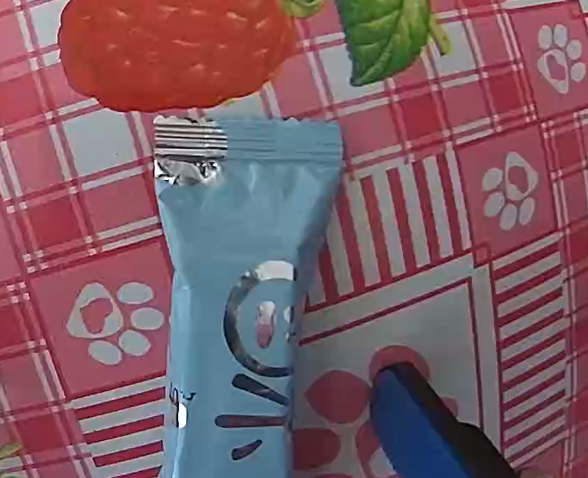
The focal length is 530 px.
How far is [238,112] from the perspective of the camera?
128mm

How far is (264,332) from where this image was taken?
4.57 inches

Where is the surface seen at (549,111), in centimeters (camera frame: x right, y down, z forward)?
(8.5, -3.8, 15.4)

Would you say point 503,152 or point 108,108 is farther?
point 503,152

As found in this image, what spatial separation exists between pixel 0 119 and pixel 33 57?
0.018m

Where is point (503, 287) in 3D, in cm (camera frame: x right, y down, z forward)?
(6.6, 1.5, 15.7)

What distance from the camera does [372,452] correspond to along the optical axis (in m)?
0.152

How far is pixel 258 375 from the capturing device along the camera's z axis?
0.116 m

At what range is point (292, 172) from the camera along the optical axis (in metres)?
0.120

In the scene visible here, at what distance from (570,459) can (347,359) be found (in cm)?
12.0

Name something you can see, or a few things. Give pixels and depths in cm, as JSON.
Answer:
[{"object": "light blue snack packet", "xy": [235, 327], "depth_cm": 11.5}]

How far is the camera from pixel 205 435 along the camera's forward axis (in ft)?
0.374

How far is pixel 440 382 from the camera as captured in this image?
0.155 metres

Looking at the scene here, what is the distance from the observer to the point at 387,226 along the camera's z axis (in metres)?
0.143

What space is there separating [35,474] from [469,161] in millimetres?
151

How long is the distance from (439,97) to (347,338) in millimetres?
70

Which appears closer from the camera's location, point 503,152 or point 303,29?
point 303,29
